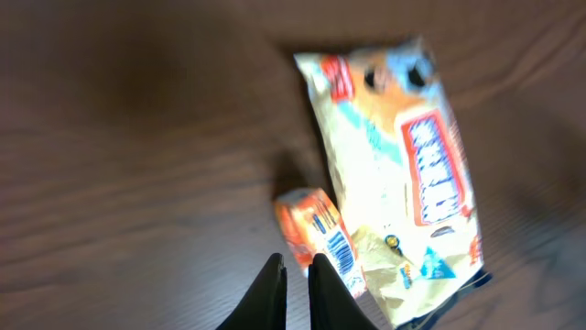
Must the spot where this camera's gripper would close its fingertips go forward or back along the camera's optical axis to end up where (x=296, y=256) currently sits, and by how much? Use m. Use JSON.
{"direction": "forward", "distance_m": 0.124}

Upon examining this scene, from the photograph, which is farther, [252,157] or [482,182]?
[482,182]

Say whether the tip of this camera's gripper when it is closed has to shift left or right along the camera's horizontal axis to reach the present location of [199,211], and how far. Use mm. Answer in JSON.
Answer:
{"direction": "left", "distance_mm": 68}

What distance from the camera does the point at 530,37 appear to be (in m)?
0.314

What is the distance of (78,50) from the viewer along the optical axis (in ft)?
0.648

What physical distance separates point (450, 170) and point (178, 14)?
0.753ft

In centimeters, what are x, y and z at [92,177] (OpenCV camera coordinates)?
(-13.5, 0.8, 19.7)

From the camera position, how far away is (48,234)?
18.9cm

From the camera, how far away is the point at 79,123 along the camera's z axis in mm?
196

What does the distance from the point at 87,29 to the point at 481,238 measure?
1.207 feet

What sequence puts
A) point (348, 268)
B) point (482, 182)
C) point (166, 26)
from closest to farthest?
point (348, 268)
point (166, 26)
point (482, 182)

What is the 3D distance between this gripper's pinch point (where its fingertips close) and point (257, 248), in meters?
0.135

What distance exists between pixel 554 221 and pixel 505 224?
2.66 inches

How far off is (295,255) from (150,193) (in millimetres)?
111

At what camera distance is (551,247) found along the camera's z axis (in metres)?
0.308

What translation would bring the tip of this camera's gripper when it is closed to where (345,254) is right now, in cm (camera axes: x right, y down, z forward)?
(3.3, 2.2, 9.2)

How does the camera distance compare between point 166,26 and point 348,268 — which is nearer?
point 348,268

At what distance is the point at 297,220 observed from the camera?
0.184m

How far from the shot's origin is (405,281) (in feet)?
0.689

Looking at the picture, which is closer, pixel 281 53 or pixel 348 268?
pixel 348 268

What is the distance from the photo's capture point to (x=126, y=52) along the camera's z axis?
0.205 metres

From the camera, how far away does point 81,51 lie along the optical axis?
0.198m

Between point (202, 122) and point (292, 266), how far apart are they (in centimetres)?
12.9

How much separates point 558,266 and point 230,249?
340 millimetres

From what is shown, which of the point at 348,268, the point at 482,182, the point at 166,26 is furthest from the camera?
the point at 482,182

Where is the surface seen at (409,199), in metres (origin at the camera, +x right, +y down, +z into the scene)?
(0.083, 0.024, 0.214)

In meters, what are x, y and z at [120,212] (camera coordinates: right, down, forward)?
(-0.119, 0.032, 0.201)
